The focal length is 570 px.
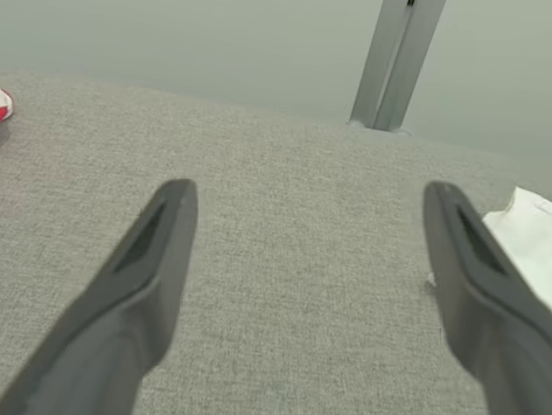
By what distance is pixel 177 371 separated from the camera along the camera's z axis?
23.4 centimetres

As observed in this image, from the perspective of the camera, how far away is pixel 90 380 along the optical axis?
0.070 m

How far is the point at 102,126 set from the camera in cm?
38.3

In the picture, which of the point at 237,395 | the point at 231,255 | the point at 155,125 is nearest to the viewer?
the point at 237,395

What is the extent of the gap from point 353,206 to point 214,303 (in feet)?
0.403

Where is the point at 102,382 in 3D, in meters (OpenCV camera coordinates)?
(-0.021, 0.021, 0.071)

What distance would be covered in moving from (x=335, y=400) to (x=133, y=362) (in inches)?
6.83

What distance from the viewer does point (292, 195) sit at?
34.8cm

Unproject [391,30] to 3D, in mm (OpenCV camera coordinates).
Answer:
(150, -229, 723)

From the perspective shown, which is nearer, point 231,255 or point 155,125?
point 231,255

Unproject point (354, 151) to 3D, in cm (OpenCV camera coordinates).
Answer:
(5.9, -4.2, 42.3)

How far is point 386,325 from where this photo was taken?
0.897ft

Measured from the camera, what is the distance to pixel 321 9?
707 mm

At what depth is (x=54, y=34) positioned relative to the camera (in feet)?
2.376

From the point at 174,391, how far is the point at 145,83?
23.48 inches

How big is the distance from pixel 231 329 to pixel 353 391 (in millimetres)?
58

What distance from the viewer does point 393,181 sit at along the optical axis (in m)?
0.390

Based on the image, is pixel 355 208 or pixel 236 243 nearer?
pixel 236 243

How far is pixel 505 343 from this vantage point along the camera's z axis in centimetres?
7.4

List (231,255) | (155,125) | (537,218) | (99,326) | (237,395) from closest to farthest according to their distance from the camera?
1. (99,326)
2. (237,395)
3. (231,255)
4. (537,218)
5. (155,125)

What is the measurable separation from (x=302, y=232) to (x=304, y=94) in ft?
1.578

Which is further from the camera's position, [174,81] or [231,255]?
[174,81]

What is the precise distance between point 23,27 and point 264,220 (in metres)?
0.559
